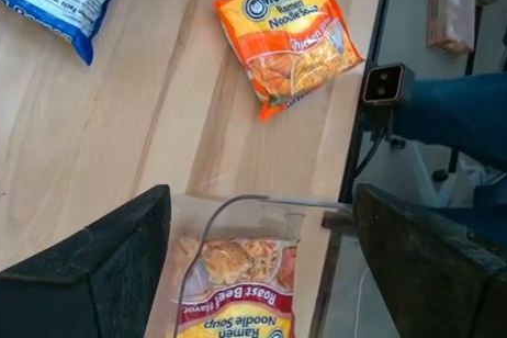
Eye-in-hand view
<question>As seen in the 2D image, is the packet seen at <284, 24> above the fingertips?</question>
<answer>Yes.</answer>
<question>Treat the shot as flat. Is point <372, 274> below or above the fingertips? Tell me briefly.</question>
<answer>In the shot, point <372, 274> is below the fingertips.</answer>
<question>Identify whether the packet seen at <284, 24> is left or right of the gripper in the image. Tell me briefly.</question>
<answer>Aligning the TCP with the packet seen at <284, 24> requires a shift to the right.</answer>
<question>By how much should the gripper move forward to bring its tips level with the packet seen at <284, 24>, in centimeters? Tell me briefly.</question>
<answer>Looking down the gripper's axis, the fingertips are behind the packet seen at <284, 24> by 24.6cm.</answer>
